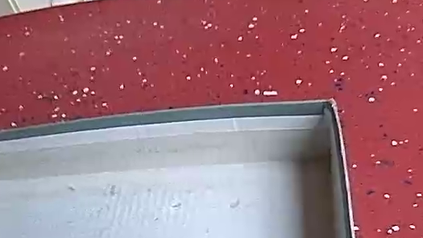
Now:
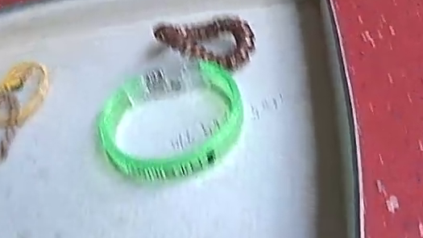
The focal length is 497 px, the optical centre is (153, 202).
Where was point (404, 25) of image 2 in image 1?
out of view
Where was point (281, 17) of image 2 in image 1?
[279, 181]
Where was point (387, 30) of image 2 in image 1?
out of view
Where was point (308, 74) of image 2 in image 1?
out of view
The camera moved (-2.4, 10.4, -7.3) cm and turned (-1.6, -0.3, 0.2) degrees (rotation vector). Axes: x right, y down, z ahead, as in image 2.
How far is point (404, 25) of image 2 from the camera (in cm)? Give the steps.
Match in image 1: out of view, so can't triangulate
Depth ~ 25.9 cm
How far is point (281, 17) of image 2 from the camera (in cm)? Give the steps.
Match in image 1: (279, 181)
Lens distortion: too large to triangulate
Depth ~ 28.9 cm
